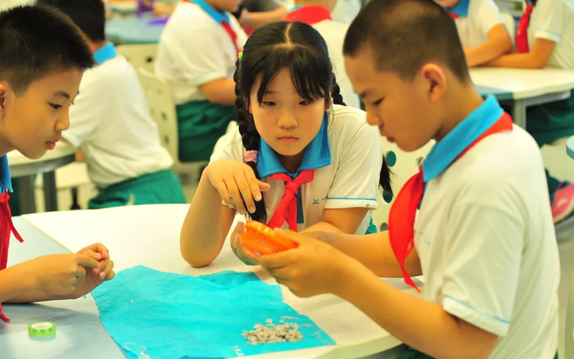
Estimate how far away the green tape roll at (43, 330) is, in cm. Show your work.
Edge pixels: (28, 330), (55, 329)
Physical span: about 4.5 cm
Span in pixels = sqrt((55 - 28)^2 + (330 - 329)^2) = 27 px
Focal length: about 690 px
Distance from the camera = focal length * physical span / span in pixels = 690 * 4.5 / 27 = 115.0 cm
